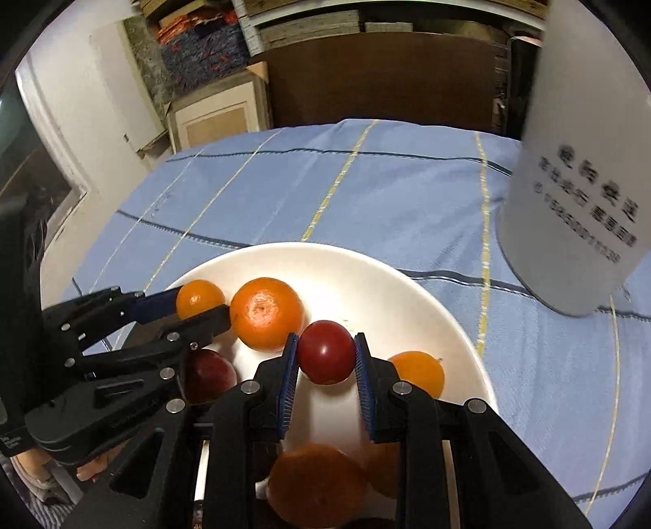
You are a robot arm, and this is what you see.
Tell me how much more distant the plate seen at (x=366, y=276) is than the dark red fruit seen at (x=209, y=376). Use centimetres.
3.0 cm

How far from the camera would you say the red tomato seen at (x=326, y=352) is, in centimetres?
10.6 cm

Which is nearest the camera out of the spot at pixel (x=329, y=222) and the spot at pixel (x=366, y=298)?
The spot at pixel (x=366, y=298)

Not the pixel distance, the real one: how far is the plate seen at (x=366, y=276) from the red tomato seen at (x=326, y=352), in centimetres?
6.0 cm

